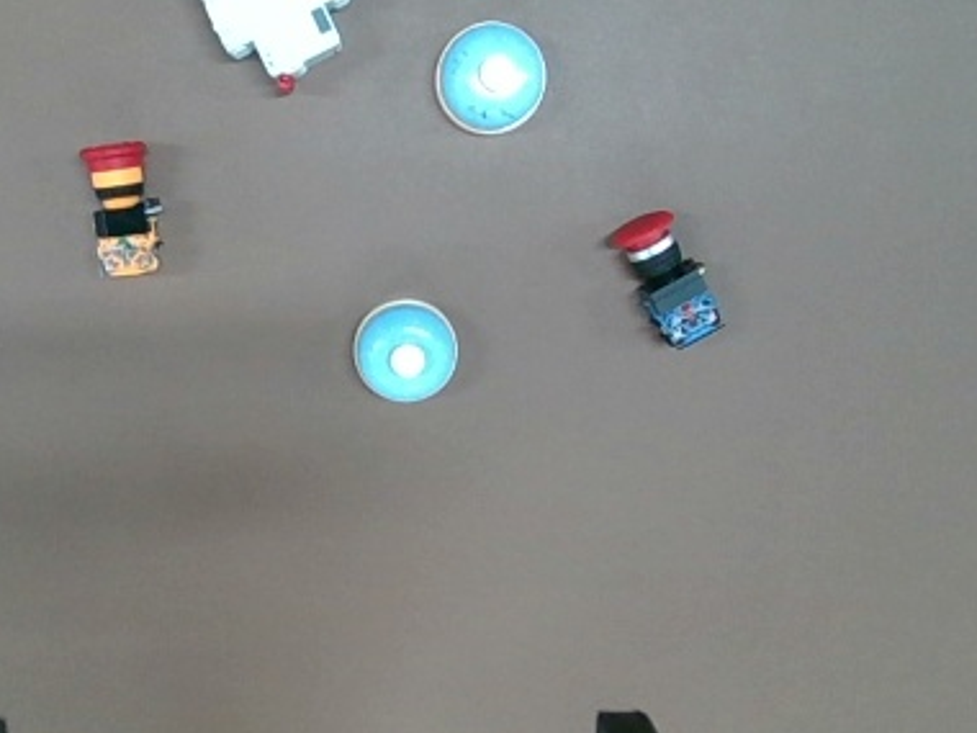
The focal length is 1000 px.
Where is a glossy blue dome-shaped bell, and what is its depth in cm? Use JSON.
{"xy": [492, 70], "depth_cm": 55.7}
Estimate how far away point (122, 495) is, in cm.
64.1
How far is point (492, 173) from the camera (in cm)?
60.1
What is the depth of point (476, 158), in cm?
60.0
